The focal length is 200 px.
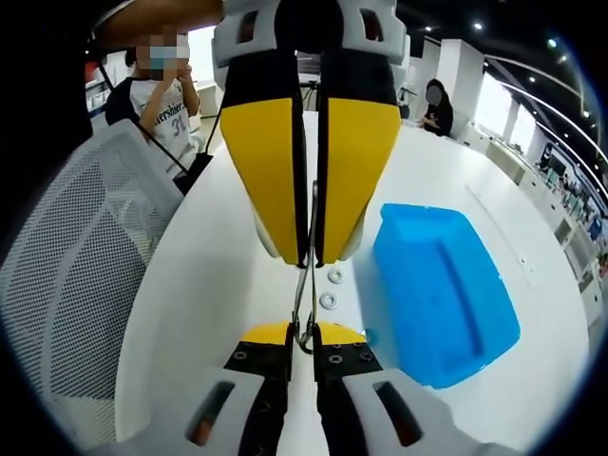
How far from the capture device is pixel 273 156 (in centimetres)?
4.9

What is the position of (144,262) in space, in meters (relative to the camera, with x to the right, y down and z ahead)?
(-0.213, 0.041, 0.199)

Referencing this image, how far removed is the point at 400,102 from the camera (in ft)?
5.86

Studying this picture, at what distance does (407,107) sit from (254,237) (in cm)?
258.2

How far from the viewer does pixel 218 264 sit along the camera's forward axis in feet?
0.61

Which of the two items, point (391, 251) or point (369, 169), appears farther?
point (391, 251)

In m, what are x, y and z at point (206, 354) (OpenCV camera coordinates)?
(-0.080, 0.098, 0.124)

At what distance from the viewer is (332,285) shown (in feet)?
0.59

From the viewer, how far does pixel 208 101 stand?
2917 mm

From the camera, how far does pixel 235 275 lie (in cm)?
18.0

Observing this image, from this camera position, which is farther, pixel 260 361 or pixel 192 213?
pixel 192 213

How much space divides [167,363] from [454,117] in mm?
2586

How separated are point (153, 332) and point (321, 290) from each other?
165mm

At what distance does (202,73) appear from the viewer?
283.1cm

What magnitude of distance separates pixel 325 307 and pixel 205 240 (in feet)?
0.48

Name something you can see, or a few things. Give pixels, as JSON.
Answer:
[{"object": "thin silver metal tweezers", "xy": [304, 295]}]

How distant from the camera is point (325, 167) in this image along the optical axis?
49 millimetres

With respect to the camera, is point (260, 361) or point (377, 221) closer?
point (260, 361)
